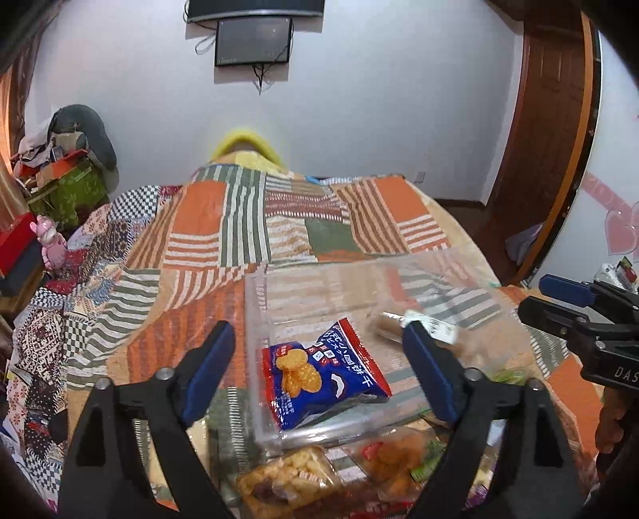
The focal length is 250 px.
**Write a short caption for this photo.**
A gripper reaches toward snack packets and a clear plastic container on a bed with a patchwork cover.

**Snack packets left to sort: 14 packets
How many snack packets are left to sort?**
There are 14 packets left to sort.

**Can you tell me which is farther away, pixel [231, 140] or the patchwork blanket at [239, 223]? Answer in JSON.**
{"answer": "pixel [231, 140]"}

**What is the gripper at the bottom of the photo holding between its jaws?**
Nothing is clearly held

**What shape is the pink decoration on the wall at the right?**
A heart

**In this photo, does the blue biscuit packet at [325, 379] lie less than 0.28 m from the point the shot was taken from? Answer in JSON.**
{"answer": true}

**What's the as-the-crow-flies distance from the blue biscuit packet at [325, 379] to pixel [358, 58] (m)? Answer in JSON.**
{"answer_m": 1.548}

